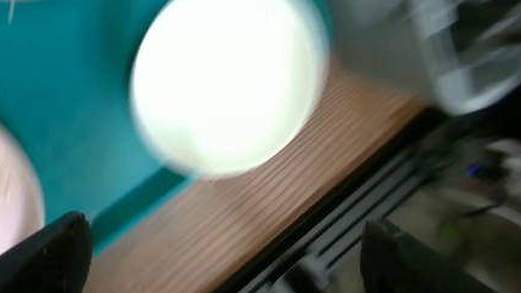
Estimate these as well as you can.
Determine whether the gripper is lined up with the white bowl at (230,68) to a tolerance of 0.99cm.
No
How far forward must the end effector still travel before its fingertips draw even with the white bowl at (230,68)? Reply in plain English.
15.6cm more.
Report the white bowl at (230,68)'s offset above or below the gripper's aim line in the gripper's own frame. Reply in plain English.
Go 2.1cm down.
